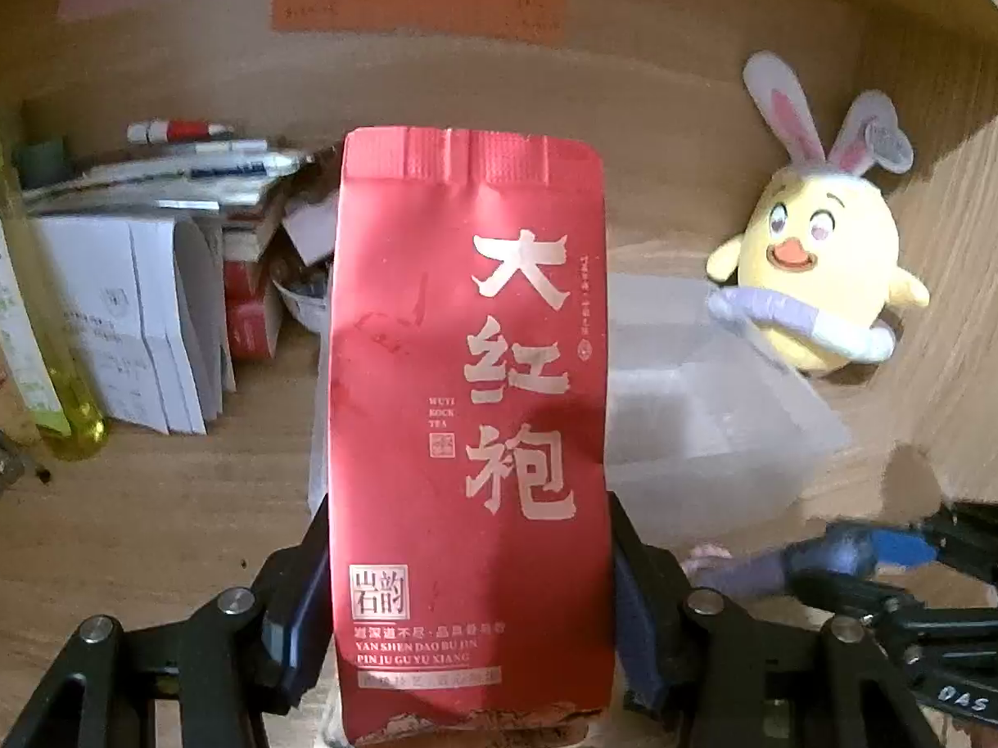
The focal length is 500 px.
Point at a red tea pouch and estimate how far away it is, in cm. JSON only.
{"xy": [469, 421], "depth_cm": 9.2}
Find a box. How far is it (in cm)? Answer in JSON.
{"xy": [719, 405], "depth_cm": 32.2}
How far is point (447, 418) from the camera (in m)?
0.091
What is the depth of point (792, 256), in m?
0.333
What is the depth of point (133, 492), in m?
0.227
